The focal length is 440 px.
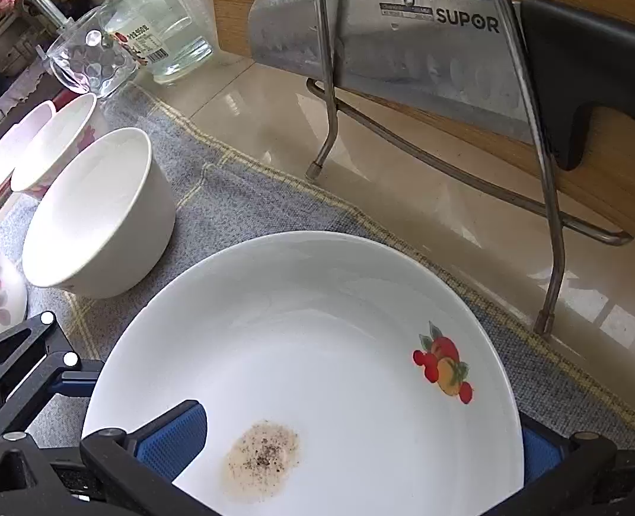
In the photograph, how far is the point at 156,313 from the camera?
18.8 cm

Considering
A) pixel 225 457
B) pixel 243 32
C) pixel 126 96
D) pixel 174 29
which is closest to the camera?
pixel 225 457

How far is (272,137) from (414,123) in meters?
0.093

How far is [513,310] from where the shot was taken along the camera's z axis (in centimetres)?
15.9

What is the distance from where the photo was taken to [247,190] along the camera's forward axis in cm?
24.9

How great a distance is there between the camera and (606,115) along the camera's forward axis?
91 millimetres

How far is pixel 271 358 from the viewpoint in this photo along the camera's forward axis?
0.182 metres

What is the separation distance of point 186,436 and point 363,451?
6.7 cm

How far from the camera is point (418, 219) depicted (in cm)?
19.9

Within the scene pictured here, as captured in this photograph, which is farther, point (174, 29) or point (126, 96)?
point (126, 96)

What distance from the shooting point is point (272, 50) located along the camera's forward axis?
20.7 centimetres

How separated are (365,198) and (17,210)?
1.303 ft

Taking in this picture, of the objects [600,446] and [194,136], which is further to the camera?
[194,136]

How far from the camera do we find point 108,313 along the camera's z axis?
0.249 meters

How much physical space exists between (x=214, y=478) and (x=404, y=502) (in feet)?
0.267

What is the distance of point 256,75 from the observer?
0.333 m

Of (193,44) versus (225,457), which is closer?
(225,457)

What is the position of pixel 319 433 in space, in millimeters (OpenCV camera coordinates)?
(0, 66, 158)

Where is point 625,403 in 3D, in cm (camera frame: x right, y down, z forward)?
(11.0, 5.0, 12.4)

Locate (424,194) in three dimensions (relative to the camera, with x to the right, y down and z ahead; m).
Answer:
(0.051, -0.031, 0.205)

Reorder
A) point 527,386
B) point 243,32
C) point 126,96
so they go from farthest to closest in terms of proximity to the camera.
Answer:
point 126,96 → point 243,32 → point 527,386

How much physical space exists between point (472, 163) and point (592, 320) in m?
0.095

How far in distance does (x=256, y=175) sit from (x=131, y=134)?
83mm
